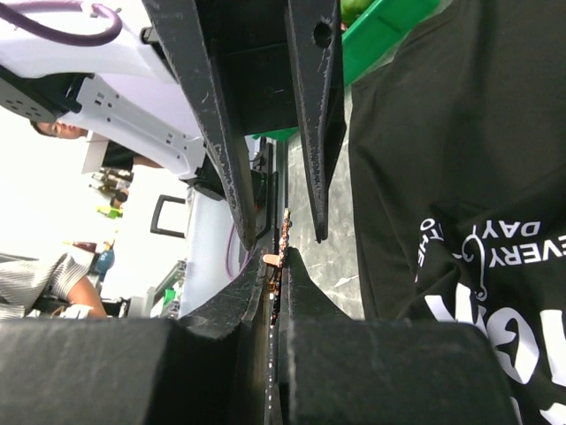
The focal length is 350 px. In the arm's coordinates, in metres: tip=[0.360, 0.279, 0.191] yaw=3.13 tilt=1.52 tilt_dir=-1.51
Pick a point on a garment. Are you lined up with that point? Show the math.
Garment: at (458, 123)
Where the gripper would land if it went straight down: (277, 253)
Gap right in the picture: about 0.025 m
Gap up in the picture: about 0.161 m
Picture right, in the arm's axes = (cos(yaw), sin(yaw)) = (cos(3.13), sin(3.13)) = (-1.000, 0.012)
Picture up, in the arm's axes = (-sin(yaw), cos(yaw)) = (-0.012, -1.000)
Move = gap right * picture right + gap up * picture up = 0.025 * (-1.000, 0.012) + 0.161 * (-0.012, -1.000) = (-0.027, -0.161) m
Target = tip + move = (0.360, 0.279) + (-0.027, -0.161) = (0.333, 0.118) m
Length of the move = sqrt((-0.027)^2 + (-0.161)^2) = 0.163 m
Lined up (within 0.02 m)? 0.163 >= 0.02, so no
